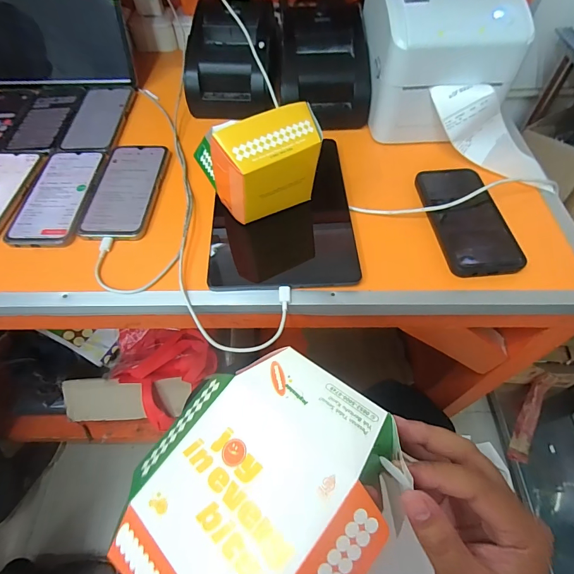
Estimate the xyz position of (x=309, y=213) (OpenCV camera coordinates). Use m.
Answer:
(0.029, -0.093, 0.471)

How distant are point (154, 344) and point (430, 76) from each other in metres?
0.82

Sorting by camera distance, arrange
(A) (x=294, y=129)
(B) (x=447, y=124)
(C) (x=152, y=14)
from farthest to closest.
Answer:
(C) (x=152, y=14) → (B) (x=447, y=124) → (A) (x=294, y=129)

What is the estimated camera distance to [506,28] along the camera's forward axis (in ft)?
1.41

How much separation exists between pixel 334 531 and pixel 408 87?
49.1 cm

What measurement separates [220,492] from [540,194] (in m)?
0.51

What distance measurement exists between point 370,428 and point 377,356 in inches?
30.79

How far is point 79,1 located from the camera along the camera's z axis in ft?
1.90

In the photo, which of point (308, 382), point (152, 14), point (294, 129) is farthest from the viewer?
point (152, 14)

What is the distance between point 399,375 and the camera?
962 millimetres

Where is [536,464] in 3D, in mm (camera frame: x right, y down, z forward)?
(785, 563, 1124)

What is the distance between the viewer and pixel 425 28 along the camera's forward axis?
438mm

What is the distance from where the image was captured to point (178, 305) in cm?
37.6

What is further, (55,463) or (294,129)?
(55,463)

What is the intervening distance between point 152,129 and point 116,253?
246mm

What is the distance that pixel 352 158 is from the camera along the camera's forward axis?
519 mm

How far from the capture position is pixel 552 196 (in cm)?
46.9

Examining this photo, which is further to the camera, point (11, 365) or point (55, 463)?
point (55, 463)

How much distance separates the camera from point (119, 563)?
22.1 centimetres

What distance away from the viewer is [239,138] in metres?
0.35

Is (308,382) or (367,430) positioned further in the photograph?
(308,382)

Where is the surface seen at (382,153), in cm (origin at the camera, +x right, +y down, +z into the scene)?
(13.5, -18.7, 52.0)

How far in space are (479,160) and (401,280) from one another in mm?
237
